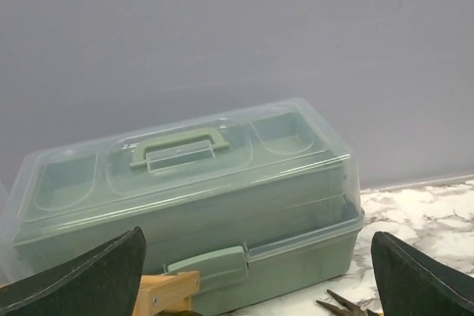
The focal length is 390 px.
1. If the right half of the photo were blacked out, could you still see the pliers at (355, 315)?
no
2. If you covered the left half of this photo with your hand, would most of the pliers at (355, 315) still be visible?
yes
